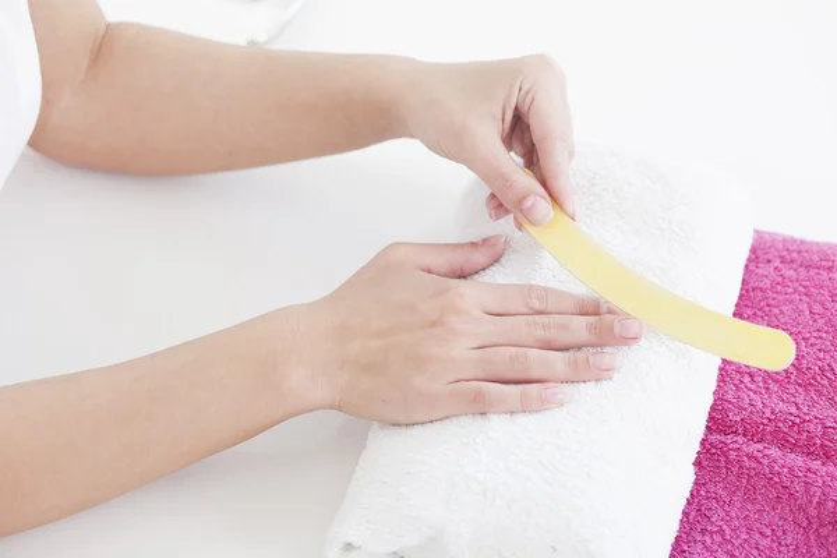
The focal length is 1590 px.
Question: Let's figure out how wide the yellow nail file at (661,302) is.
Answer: It measures about 2.0 cm.

